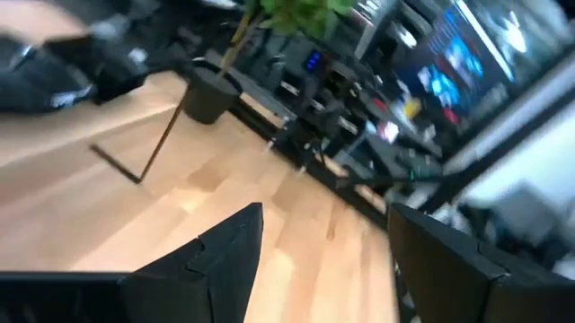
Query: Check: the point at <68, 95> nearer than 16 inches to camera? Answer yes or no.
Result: Yes
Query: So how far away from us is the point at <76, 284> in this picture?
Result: 1.3 inches
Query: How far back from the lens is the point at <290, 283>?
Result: 18.2 inches
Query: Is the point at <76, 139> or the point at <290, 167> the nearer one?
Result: The point at <76, 139>
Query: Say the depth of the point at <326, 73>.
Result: 21.9 inches
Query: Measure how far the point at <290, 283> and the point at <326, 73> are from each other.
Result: 15.1 inches
